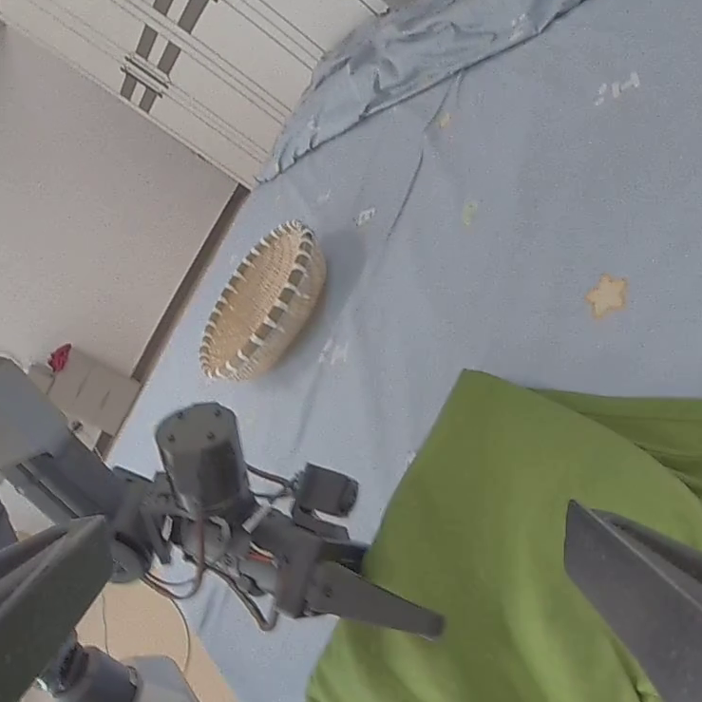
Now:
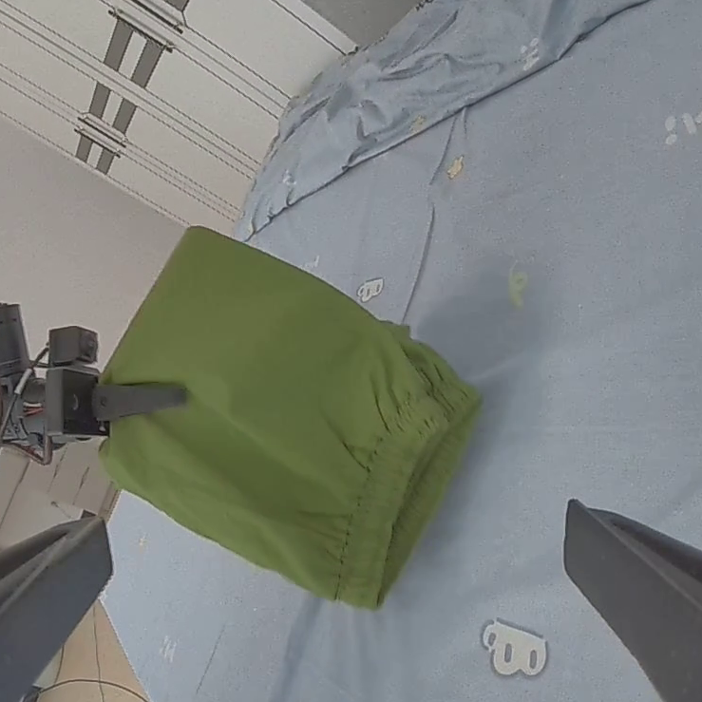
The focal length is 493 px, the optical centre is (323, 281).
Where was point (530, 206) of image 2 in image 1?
[491, 151]
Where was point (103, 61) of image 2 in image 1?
[152, 5]
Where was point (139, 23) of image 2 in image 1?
out of view
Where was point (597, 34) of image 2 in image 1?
[573, 14]
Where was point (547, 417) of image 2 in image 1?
[470, 303]
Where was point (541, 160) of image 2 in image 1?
[508, 115]
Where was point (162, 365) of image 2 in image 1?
moved
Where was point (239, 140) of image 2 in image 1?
[275, 88]
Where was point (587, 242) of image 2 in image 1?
[524, 178]
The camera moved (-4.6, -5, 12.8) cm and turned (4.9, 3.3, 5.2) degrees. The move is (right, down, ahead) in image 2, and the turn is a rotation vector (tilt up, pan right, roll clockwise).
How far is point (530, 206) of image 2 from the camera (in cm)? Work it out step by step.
Match in image 1: (491, 151)
Lens distortion: too large to triangulate
Estimated depth ~ 45.9 cm
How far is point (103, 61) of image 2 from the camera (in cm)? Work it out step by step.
Match in image 1: (152, 5)
Lens distortion: too large to triangulate
Estimated depth ~ 162.6 cm
